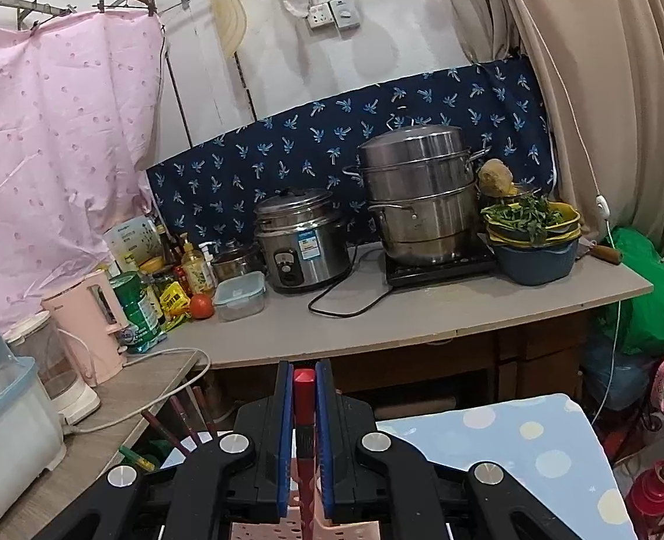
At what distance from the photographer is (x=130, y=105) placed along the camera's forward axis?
1082 millimetres

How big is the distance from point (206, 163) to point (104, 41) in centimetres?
62.8

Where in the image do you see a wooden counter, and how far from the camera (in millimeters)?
(421, 316), 751 millimeters

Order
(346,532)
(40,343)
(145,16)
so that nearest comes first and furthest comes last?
(346,532) < (40,343) < (145,16)

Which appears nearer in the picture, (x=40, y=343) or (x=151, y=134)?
(x=40, y=343)

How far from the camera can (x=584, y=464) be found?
32.6 centimetres

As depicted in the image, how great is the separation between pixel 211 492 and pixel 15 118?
1.15 meters

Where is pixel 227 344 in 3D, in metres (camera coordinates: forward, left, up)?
(0.842, 0.253, -0.180)

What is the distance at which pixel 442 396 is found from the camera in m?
1.14

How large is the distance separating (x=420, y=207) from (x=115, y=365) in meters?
0.82

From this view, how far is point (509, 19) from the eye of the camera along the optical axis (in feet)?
2.87

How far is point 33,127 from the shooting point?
2.389 feet

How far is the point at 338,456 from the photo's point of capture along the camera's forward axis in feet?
0.24

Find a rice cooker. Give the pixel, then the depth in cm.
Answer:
(301, 247), 97.4 cm

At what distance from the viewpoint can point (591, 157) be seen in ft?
2.86

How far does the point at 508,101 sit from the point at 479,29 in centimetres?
28.8

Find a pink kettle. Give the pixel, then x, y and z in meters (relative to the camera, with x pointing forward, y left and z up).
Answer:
(92, 322), at (0.708, 0.560, -0.119)

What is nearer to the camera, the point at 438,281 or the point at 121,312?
the point at 121,312

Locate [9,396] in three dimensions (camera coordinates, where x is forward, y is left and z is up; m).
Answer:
(0.360, 0.488, -0.190)

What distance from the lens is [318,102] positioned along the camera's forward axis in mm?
1097

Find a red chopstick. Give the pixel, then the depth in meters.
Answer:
[304,481], 0.109 meters
